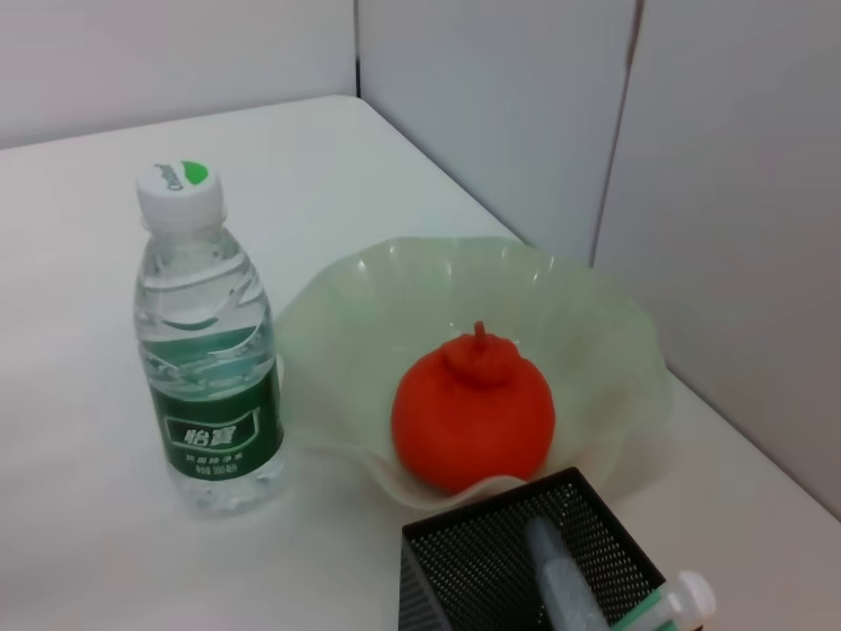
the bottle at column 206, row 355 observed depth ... 34.5 centimeters
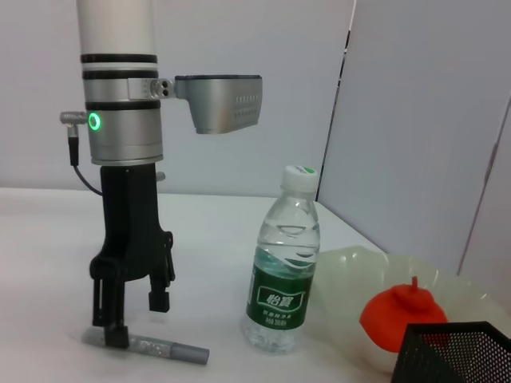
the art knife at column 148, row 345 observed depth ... 43.0 centimeters
